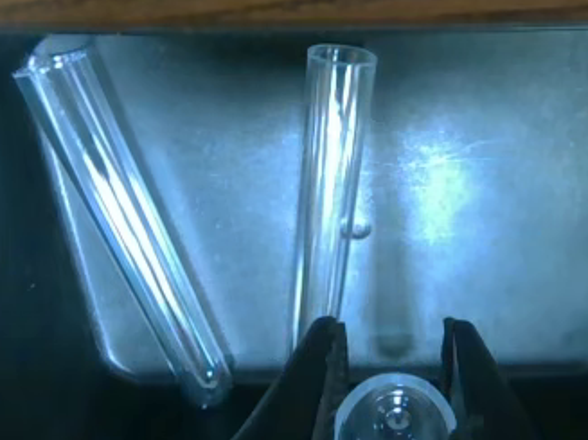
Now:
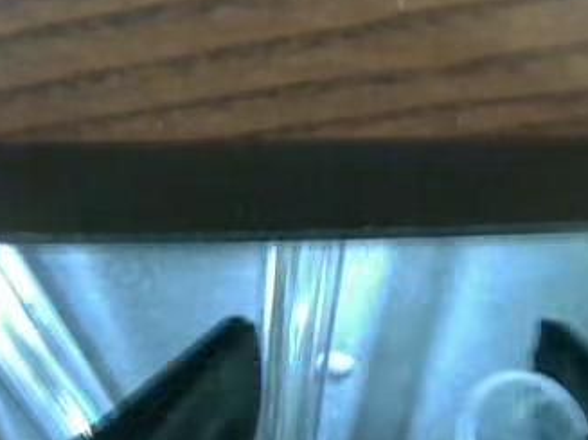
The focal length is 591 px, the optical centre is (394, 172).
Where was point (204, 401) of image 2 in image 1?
on the gripper
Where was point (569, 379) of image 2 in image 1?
on the gripper
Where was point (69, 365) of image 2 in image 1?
[151, 226]
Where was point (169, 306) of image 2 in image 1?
[236, 177]
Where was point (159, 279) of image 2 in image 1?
[230, 154]
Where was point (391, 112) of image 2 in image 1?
[420, 18]
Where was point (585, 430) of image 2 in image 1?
on the gripper
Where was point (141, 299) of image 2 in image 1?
[214, 170]
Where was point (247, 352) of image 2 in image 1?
on the gripper
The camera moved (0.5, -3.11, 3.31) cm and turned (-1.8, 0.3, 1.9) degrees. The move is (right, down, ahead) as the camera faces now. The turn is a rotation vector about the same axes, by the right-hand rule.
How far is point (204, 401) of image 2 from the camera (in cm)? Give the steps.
Match in image 1: it moves with the camera, so can't triangulate
Depth by eye: about 7.2 cm
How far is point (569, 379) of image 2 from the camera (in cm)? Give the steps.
Match in image 1: it moves with the camera, so can't triangulate
Depth by eye: about 7.6 cm
